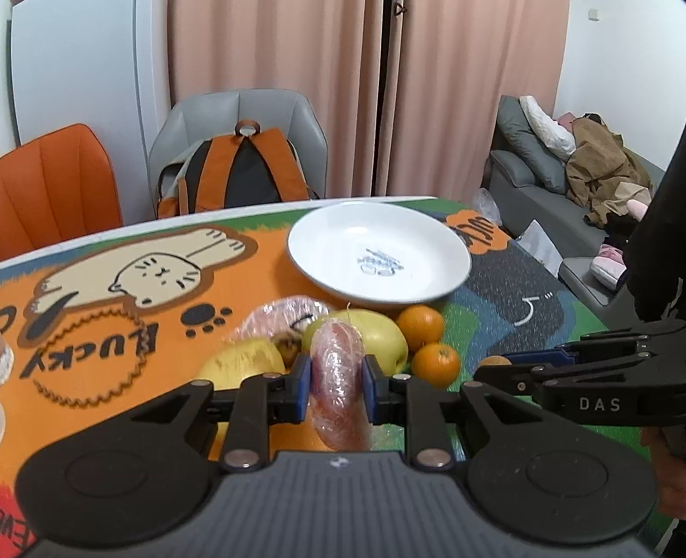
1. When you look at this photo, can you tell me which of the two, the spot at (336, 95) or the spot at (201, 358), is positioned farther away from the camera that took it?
The spot at (336, 95).
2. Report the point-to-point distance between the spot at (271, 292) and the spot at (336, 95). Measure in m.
Approx. 1.407 m.
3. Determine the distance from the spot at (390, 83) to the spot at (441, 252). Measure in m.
Approx. 1.393 m.
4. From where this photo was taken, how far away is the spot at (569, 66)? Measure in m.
Approx. 1.642 m.
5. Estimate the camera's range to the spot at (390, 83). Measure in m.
Approx. 1.415 m.
